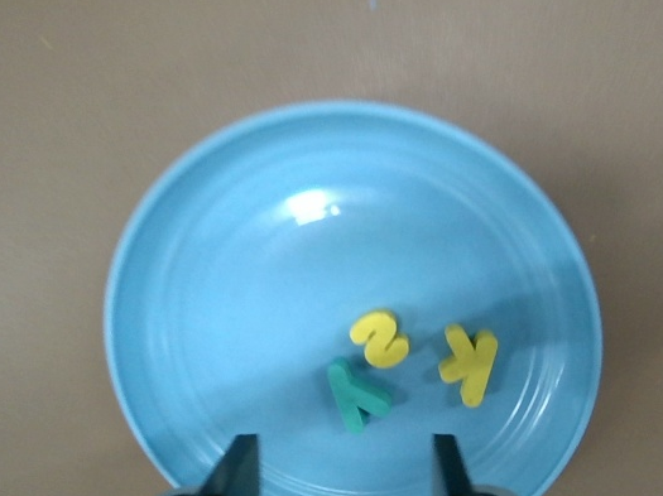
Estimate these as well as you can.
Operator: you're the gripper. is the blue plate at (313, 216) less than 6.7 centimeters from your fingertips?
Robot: no
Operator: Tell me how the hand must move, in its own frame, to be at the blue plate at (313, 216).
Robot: left by 1.5 centimeters, up by 8.2 centimeters, forward by 4.2 centimeters
